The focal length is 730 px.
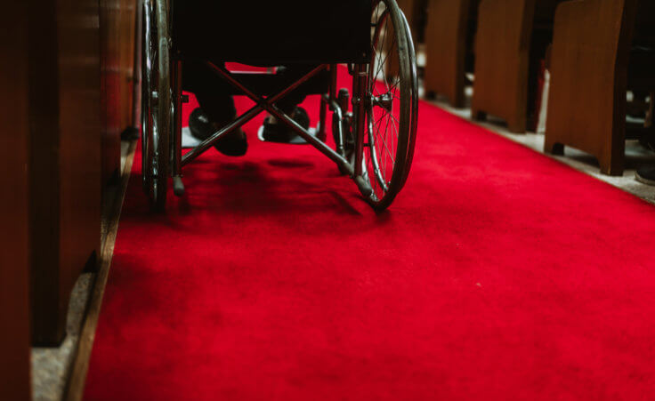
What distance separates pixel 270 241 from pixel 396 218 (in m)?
0.37

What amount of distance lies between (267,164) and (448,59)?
2.19 metres

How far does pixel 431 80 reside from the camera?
4.58 m

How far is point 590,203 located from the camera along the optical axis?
2035 mm

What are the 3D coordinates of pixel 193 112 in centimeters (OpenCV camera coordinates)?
(-45, -30, 245)

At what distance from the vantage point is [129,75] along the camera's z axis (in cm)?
253

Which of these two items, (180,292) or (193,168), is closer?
(180,292)

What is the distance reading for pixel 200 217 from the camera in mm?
1729

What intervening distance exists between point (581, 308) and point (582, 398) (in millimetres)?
341

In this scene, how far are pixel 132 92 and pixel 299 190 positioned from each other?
3.18ft

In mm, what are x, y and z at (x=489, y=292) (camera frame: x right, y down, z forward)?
(295, 168, 1332)

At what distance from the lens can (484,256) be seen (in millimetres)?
1532

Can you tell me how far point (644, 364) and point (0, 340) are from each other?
870 millimetres

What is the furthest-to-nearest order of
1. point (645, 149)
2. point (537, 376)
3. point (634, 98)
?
point (634, 98) → point (645, 149) → point (537, 376)

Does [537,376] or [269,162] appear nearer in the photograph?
[537,376]

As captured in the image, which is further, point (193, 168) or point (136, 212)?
point (193, 168)

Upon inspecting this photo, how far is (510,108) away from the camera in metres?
3.32

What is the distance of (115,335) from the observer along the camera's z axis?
1076mm

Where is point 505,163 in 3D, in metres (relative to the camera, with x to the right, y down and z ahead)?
(0.63, -0.13, 2.56)

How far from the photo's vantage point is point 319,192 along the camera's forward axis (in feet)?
6.63

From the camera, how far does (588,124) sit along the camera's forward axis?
2574mm

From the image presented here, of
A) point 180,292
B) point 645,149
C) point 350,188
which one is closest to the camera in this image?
point 180,292

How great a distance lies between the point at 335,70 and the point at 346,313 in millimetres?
1151
